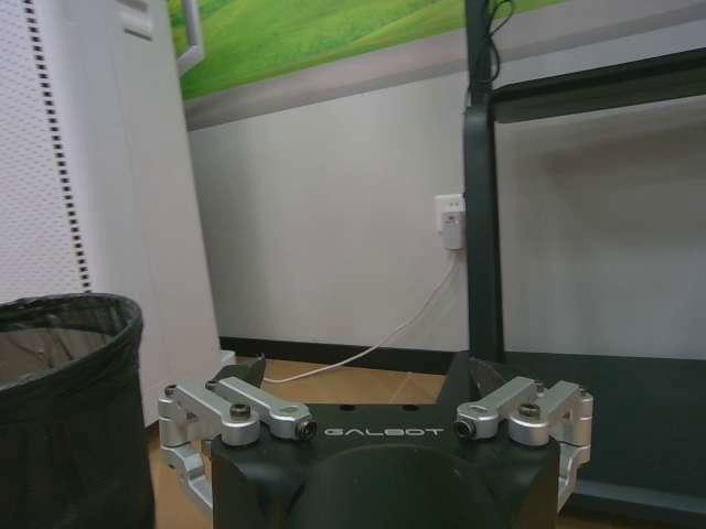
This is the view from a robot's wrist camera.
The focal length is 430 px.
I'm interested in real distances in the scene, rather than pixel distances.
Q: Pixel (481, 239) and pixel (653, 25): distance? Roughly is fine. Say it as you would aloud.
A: twenty inches
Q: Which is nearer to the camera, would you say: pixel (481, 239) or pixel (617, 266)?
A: pixel (481, 239)
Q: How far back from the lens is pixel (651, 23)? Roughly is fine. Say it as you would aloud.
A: thirty inches
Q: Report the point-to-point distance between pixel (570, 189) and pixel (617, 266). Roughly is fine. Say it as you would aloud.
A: seven inches
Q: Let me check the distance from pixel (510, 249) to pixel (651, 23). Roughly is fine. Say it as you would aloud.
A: nineteen inches
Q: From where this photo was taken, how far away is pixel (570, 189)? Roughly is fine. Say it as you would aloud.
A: thirty-four inches
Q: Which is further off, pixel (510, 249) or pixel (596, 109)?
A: pixel (510, 249)
